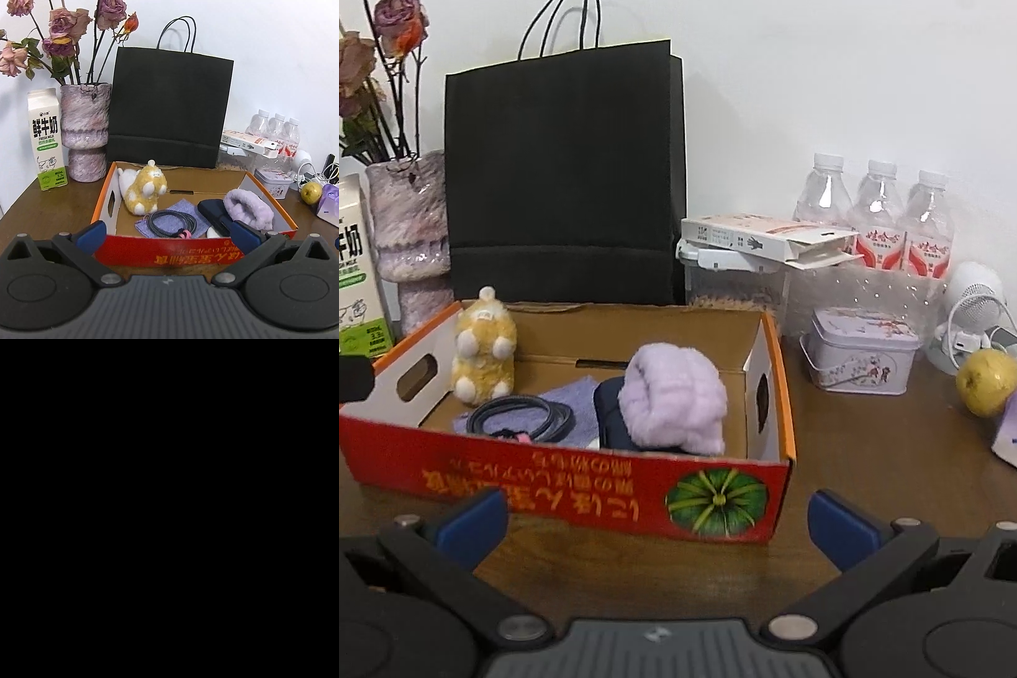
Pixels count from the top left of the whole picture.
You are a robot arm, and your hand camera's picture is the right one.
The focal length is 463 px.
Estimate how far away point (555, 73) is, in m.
0.357
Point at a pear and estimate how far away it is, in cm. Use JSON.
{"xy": [991, 383], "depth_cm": 35.6}
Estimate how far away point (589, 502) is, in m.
0.273
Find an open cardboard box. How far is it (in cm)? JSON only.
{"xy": [559, 491], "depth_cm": 27.1}
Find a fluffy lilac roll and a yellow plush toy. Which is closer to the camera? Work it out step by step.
Fluffy lilac roll: pixel (675, 402), depth: about 26.4 cm
Yellow plush toy: pixel (485, 355), depth: about 37.0 cm
Depths: 26.4 < 37.0
Closer: fluffy lilac roll
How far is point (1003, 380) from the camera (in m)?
0.350
